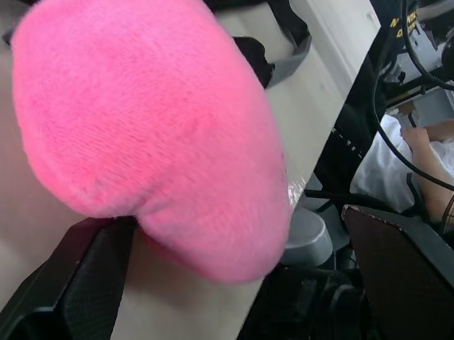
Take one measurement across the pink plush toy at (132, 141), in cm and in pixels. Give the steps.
Actual size: about 6.8 cm
Edge pixels: (23, 141), (280, 141)
Size in the image = 280 - 23 = 257 px
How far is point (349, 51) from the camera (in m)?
0.350
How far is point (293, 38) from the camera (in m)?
0.262
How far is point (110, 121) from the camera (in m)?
0.068
